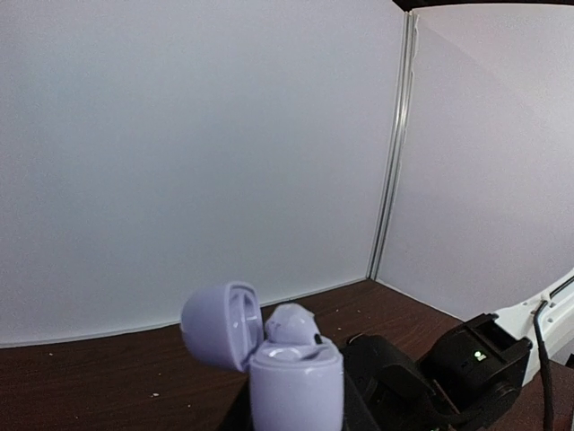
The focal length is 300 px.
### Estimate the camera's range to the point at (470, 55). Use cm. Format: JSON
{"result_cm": 70.9}

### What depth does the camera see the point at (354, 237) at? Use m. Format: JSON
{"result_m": 0.919}

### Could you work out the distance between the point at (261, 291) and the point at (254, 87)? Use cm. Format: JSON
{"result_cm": 47.1}

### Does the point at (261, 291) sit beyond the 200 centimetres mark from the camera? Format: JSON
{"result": false}

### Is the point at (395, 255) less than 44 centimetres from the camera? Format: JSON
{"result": false}

